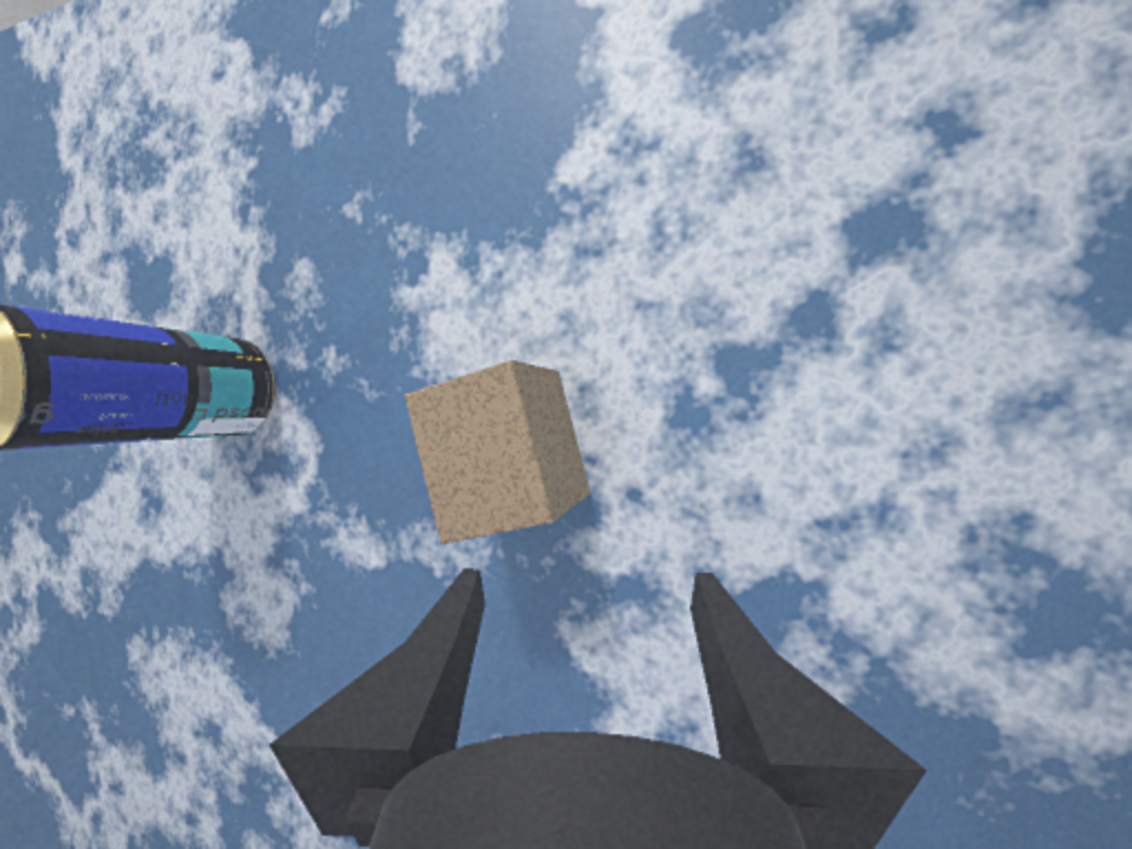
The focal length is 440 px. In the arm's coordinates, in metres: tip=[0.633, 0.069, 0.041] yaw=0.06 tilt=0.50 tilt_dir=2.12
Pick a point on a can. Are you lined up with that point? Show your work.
Can: at (122, 381)
Spot straight below the gripper: (633, 513)
Gap right in the image ≈ -0.239 m
Gap up in the image ≈ 0.068 m
Image right, in the arm's axes = (cos(yaw), sin(yaw)) = (cos(0.06), sin(0.06)) = (0.998, 0.060)
Image up, in the arm's axes = (-sin(yaw), cos(yaw)) = (-0.060, 0.998)
Move = gap right × image right + gap up × image up = -0.239 × (0.998, 0.060) + 0.068 × (-0.060, 0.998) = (-0.243, 0.054) m
Goal = tip + move = (0.633, 0.069) + (-0.243, 0.054) = (0.390, 0.123) m
Distance to move = √((-0.243)² + 0.054²) = 0.249 m
Lined up (within 0.02 m)? 0.249 ≥ 0.02, so no
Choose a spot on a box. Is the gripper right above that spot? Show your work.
Box: at (498, 449)
Spot straight below the gripper: (633, 513)
Gap right in the image ≈ -0.047 m
Gap up in the image ≈ 0.038 m
Image right, in the arm's axes = (cos(yaw), sin(yaw)) = (cos(0.06), sin(0.06)) = (0.998, 0.060)
Image up, in the arm's axes = (-sin(yaw), cos(yaw)) = (-0.060, 0.998)
Move = gap right × image right + gap up × image up = -0.047 × (0.998, 0.060) + 0.038 × (-0.060, 0.998) = (-0.049, 0.035) m
Goal = tip + move = (0.633, 0.069) + (-0.049, 0.035) = (0.584, 0.104) m
Distance to move = √((-0.049)² + 0.035²) = 0.060 m
Lined up (within 0.02 m)? 0.060 ≥ 0.02, so no
